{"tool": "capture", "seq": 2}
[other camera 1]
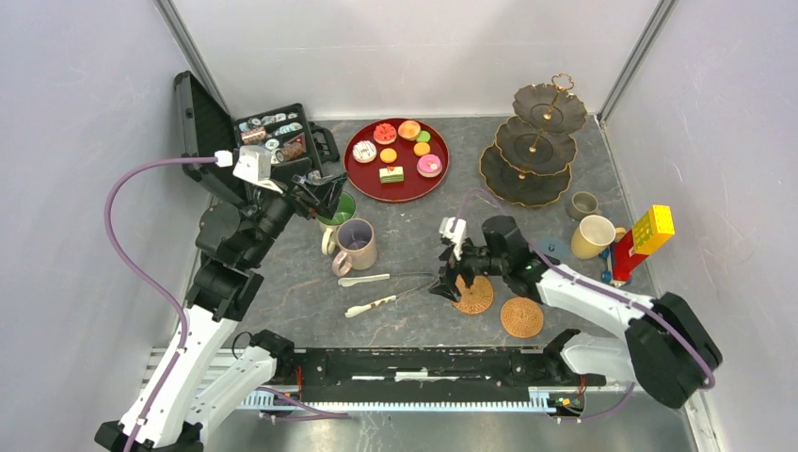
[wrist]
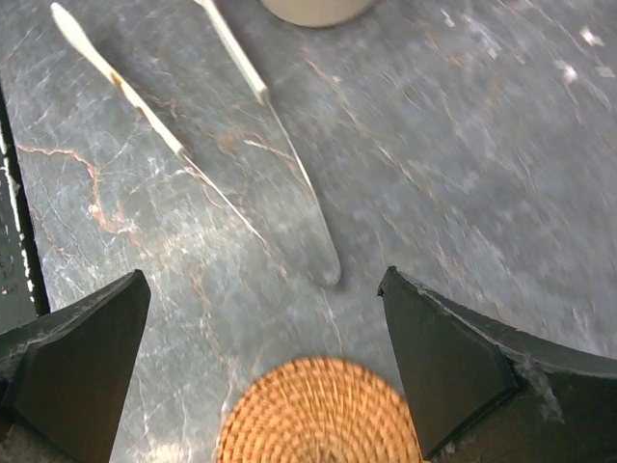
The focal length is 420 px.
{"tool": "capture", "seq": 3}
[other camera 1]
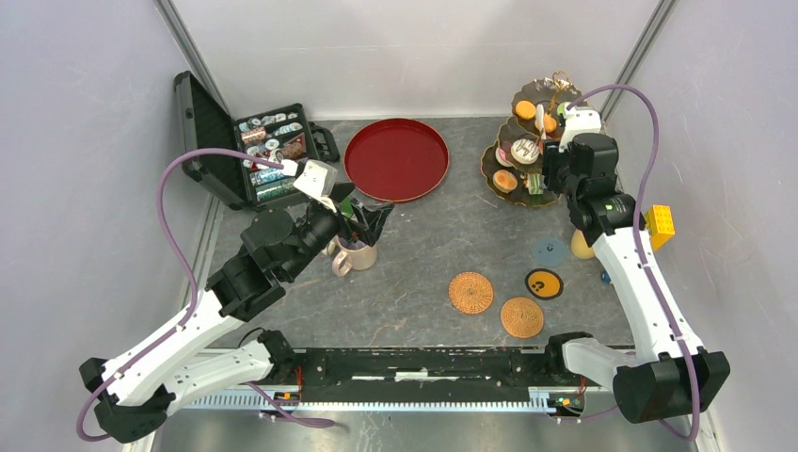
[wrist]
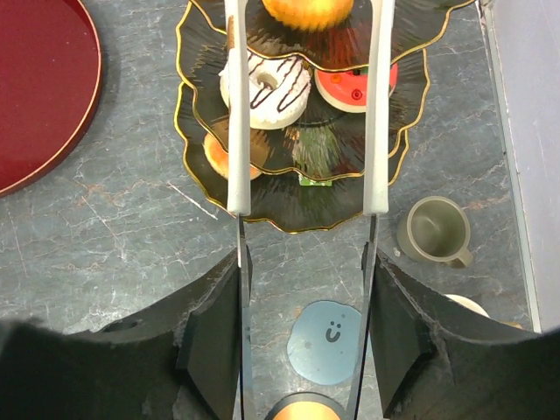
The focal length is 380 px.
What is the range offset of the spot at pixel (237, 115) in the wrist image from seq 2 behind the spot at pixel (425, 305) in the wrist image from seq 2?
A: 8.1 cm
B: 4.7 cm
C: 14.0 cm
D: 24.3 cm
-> C
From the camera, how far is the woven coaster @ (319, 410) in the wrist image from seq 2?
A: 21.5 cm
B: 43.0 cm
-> A
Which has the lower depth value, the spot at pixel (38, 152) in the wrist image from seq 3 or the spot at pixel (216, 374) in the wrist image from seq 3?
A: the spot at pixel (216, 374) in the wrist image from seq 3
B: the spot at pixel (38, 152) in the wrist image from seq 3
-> A
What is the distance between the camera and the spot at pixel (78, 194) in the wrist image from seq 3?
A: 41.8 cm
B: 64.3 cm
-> A
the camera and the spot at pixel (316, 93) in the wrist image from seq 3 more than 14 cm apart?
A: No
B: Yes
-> B
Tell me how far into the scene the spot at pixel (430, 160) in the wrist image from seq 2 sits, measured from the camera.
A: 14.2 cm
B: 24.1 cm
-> B
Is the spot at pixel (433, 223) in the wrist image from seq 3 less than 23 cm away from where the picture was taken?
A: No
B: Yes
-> A
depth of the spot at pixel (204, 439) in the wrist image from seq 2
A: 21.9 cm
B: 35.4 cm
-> A
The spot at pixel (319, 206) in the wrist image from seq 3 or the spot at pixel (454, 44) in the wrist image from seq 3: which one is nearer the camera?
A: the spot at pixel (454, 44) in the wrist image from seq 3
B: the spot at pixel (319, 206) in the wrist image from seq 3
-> B
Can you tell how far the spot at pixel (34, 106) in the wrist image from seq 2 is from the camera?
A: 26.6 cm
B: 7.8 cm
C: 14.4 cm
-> A
